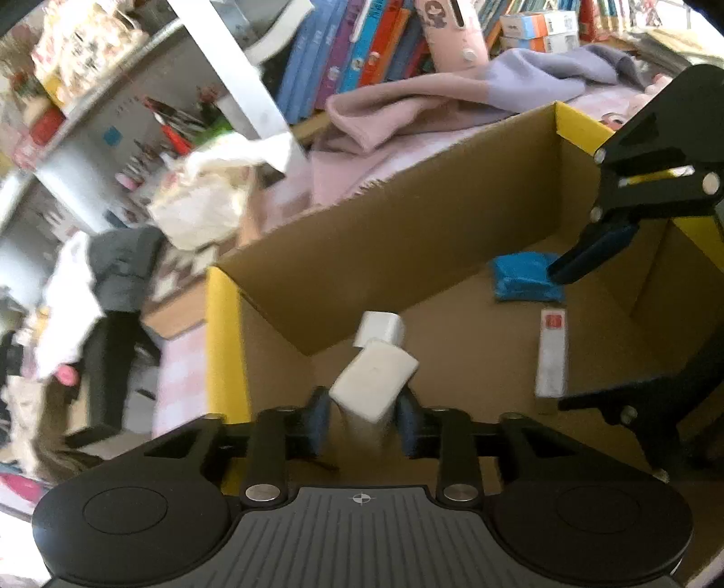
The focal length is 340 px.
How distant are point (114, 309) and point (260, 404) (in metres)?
0.411

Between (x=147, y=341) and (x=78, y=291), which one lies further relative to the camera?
(x=147, y=341)

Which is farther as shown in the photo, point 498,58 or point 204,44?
point 498,58

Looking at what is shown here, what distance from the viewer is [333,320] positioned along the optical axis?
0.239 m

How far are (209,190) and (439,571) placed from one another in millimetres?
332

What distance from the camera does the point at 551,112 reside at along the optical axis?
15.6cm

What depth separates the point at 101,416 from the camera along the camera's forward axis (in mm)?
329

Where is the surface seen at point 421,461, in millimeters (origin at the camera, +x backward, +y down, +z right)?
(-192, 92, 35)

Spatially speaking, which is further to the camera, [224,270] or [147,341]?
[147,341]

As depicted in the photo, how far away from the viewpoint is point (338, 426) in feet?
0.731

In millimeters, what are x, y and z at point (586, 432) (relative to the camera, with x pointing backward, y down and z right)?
(-160, 72, 133)

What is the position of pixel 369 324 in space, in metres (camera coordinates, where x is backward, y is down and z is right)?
(-0.227, 0.008, 0.003)

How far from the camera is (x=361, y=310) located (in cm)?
24.0

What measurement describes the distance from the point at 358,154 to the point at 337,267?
208 mm

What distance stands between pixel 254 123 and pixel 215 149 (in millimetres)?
129

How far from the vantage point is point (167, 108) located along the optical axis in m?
0.478

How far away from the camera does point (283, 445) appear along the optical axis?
82mm

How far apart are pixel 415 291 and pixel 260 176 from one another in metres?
0.335

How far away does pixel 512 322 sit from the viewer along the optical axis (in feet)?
0.707

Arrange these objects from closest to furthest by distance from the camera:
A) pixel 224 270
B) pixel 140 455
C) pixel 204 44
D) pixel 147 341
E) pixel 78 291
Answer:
pixel 140 455 < pixel 224 270 < pixel 204 44 < pixel 78 291 < pixel 147 341

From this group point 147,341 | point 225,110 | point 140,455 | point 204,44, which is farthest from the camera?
point 147,341

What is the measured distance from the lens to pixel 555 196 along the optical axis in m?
0.207

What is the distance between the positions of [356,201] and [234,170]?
6.85 inches
